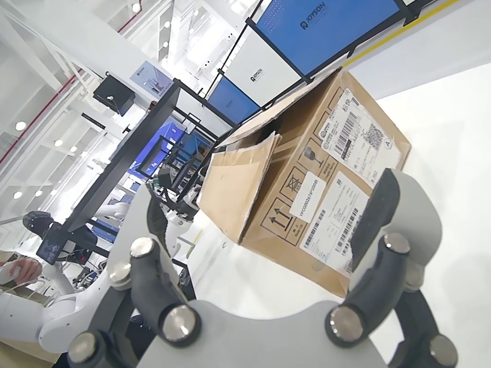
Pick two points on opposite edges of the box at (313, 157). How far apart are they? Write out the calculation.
Physical size ≈ 23.1 cm
Endpoints: (263, 255), (355, 79)
Size in the image = √((355 - 263)² + (255 - 79)²) = 199 px
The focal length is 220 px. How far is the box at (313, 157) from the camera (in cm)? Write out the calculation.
Depth = focal length × physical size / size in the image = 220 × 23.1 / 199 = 25.5 cm
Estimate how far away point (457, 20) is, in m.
1.422
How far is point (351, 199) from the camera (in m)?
0.271
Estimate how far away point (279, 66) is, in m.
3.156
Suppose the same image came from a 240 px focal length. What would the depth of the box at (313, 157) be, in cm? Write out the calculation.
Depth = focal length × physical size / size in the image = 240 × 23.1 / 199 = 27.9 cm
